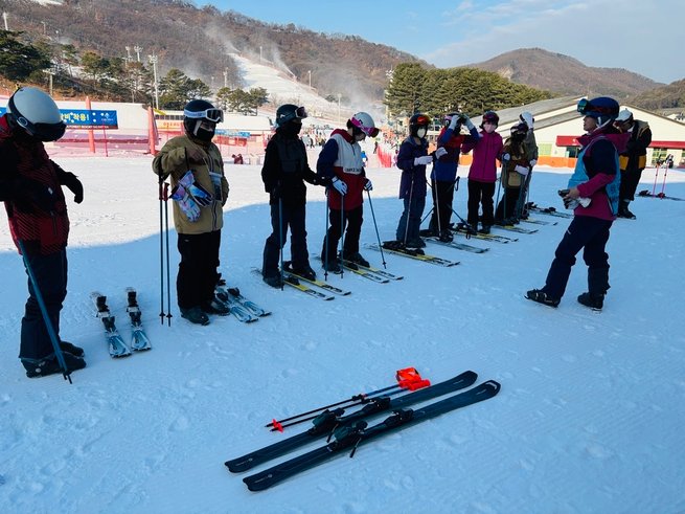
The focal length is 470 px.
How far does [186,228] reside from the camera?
4.12 meters

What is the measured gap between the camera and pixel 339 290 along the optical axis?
17.3 ft

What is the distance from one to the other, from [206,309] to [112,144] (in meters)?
26.0

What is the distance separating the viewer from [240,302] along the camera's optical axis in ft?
15.8

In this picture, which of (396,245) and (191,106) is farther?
(396,245)

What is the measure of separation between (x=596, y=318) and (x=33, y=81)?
6957cm

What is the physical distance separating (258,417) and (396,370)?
1.15 meters

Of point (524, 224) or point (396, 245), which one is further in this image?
point (524, 224)

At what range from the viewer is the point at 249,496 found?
2336 mm

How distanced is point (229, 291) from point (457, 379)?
2.65m

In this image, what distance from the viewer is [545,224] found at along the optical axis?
938 cm

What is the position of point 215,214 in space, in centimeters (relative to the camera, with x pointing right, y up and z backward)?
(-115, 39, -426)

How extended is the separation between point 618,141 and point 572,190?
0.67 m

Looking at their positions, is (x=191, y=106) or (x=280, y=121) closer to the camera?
(x=191, y=106)

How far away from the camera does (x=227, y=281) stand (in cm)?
560

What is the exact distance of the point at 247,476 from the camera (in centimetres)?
245

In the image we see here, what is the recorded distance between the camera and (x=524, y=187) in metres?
9.56

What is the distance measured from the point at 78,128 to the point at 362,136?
74.2ft

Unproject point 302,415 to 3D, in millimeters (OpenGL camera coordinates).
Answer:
(-248, -987, -2920)

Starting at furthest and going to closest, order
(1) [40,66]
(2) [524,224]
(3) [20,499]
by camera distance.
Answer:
(1) [40,66] > (2) [524,224] > (3) [20,499]

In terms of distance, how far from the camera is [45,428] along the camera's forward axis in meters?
2.78

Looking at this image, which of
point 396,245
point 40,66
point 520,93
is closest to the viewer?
point 396,245

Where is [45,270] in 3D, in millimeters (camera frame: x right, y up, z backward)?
(-2057, -94, -3236)
